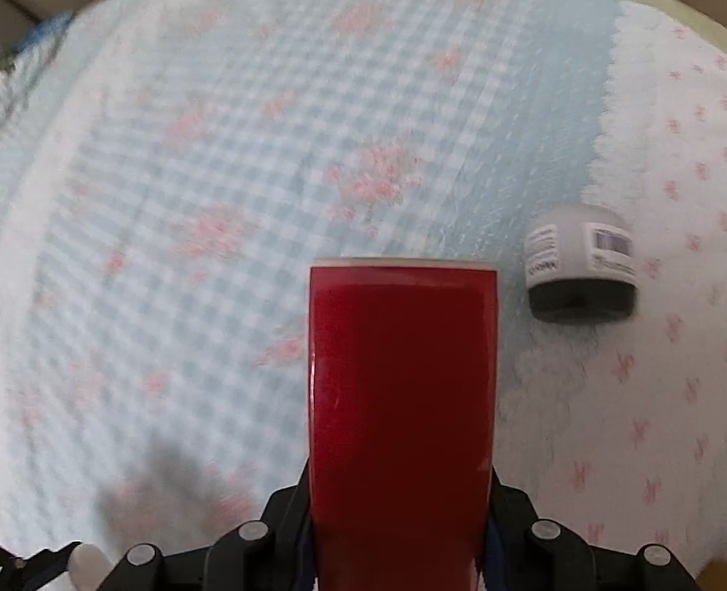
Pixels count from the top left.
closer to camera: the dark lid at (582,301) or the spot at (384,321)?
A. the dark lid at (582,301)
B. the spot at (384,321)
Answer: B.
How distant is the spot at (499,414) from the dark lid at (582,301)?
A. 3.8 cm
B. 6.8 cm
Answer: B.
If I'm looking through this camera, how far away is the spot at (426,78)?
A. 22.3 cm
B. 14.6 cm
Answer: A.
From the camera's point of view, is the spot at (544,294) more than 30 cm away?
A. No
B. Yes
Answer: A.
